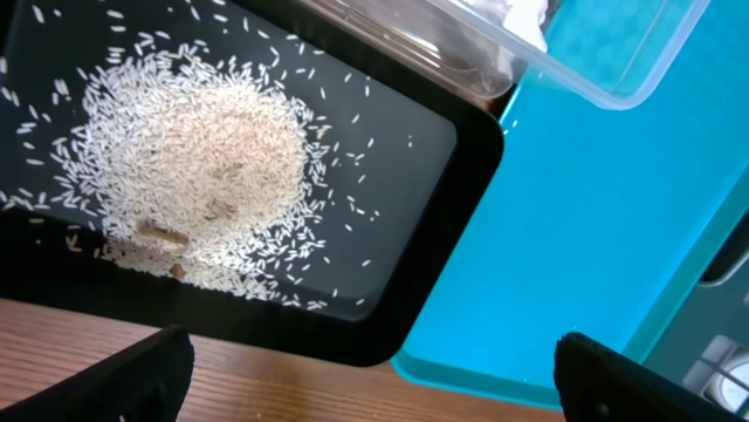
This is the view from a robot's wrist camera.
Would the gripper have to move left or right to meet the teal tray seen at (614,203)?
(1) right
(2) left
1
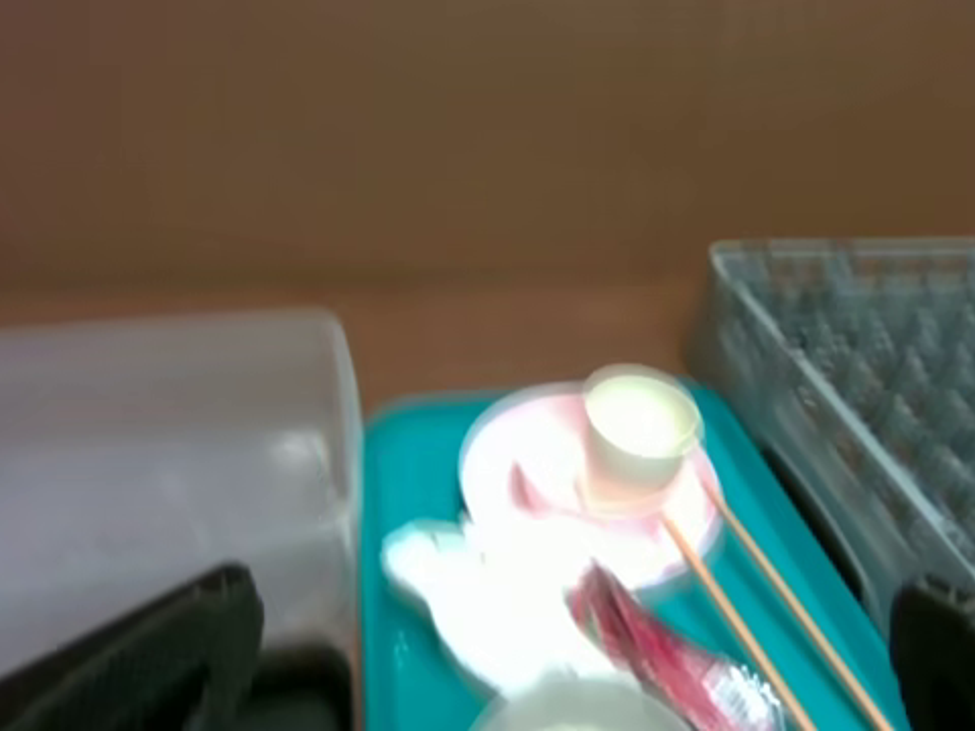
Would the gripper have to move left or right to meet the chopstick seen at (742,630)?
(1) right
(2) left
1
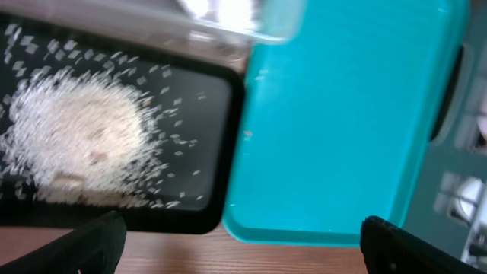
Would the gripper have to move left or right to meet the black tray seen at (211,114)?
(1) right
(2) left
2
